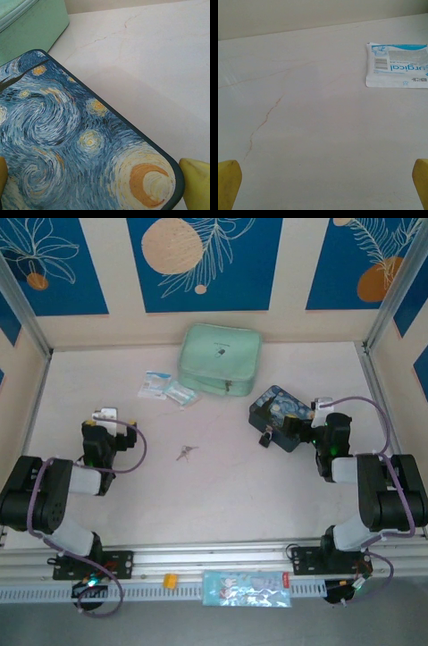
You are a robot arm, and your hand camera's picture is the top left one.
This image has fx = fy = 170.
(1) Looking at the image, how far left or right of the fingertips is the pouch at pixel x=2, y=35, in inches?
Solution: 4.3 in left
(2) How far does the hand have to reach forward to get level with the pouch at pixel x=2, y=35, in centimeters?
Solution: 15.8 cm
